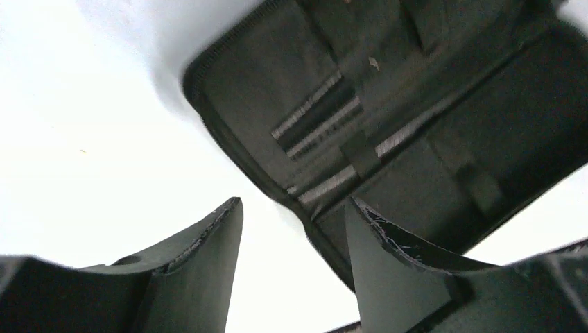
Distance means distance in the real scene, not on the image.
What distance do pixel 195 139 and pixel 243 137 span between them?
0.03m

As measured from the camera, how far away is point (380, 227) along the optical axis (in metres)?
0.10

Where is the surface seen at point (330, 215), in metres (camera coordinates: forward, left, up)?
(0.202, -0.023, -0.033)

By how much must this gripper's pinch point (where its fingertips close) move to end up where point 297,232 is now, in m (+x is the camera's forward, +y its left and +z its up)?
(0.064, -0.003, -0.027)

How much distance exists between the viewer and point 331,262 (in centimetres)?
21.2

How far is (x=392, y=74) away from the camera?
0.582 ft

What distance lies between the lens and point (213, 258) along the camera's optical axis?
97 mm

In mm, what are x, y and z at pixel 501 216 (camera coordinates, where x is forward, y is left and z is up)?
(200, -139, -34)

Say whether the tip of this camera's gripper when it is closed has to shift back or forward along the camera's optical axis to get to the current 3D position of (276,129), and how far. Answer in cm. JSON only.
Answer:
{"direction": "forward", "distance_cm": 3.0}

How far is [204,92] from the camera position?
0.17m

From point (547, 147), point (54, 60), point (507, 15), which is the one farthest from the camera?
point (547, 147)

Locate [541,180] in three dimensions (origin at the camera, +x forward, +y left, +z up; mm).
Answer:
(203, -169, -9)

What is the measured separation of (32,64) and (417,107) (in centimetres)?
21.1

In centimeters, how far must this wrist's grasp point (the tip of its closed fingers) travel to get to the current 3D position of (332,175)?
5.2

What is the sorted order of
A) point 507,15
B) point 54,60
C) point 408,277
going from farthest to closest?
point 507,15 → point 54,60 → point 408,277

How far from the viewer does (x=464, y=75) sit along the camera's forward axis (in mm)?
184

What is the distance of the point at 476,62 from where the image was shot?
0.599 ft

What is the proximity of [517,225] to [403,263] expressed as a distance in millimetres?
254

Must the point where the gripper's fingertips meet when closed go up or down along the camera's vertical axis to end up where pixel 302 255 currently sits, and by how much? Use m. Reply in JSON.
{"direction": "down", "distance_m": 0.047}

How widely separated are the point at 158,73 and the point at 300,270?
0.538ft

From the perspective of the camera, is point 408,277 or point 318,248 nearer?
point 408,277

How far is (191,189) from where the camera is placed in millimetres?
187

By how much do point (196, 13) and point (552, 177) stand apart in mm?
251

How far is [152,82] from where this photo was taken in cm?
16.3

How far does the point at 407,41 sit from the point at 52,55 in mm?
190

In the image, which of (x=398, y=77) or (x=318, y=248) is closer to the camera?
(x=398, y=77)
